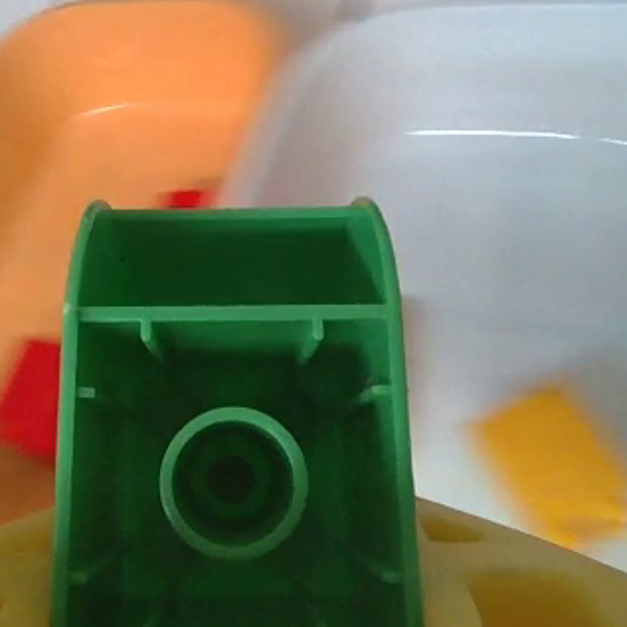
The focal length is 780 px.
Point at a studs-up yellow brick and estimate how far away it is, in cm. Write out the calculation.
Pixel: (572, 485)
Edge pixels: (515, 500), (609, 440)
Size in pixels = √((609 - 515)² + (500 - 440)²) = 112 px
Real size ≈ 3.1 cm
Distance = focal length · real size / size in pixels = 780 · 3.1 / 112 = 21.6 cm
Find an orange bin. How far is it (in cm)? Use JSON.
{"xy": [119, 101], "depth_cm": 40.6}
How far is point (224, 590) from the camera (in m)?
0.079
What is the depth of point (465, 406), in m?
0.271
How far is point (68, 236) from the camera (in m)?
0.384
